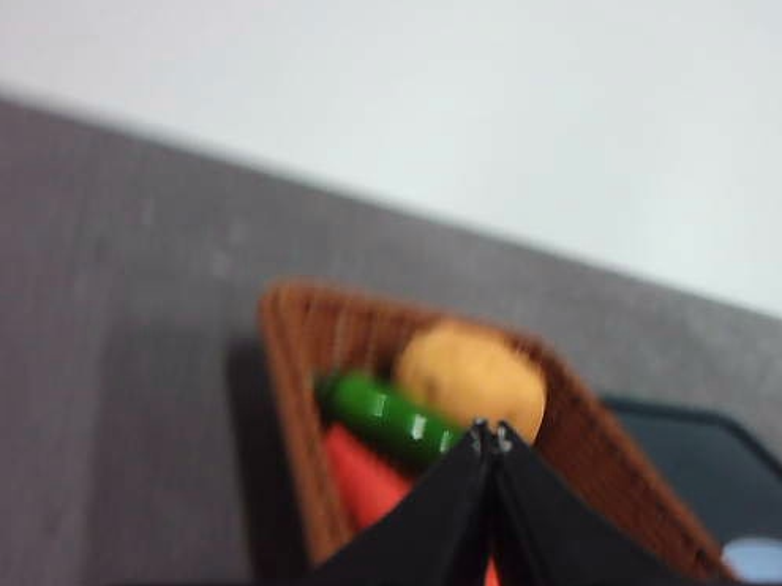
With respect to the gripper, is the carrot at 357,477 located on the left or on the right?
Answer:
Left.
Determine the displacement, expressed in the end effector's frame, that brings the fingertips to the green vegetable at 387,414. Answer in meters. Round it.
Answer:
0.05 meters left; 0.11 meters down; 0.21 meters forward.
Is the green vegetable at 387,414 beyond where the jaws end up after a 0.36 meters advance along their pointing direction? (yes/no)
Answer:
No.
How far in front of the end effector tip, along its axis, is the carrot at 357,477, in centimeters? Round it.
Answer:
16 centimeters.
